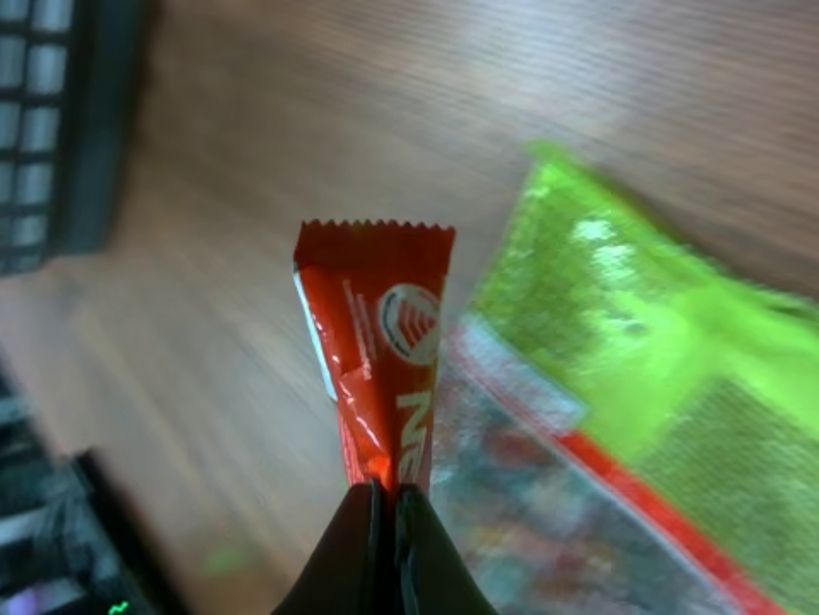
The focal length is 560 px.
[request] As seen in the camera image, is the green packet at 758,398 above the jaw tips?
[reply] Yep.
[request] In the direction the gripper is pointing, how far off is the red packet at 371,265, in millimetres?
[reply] Approx. 16 mm.
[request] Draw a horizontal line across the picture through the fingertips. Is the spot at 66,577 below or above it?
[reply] In the picture, the spot at 66,577 is below the fingertips.
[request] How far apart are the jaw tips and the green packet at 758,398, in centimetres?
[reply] Around 10.7 cm, I'd say.
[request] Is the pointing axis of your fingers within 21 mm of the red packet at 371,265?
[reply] nope
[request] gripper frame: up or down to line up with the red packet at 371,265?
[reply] It's up.
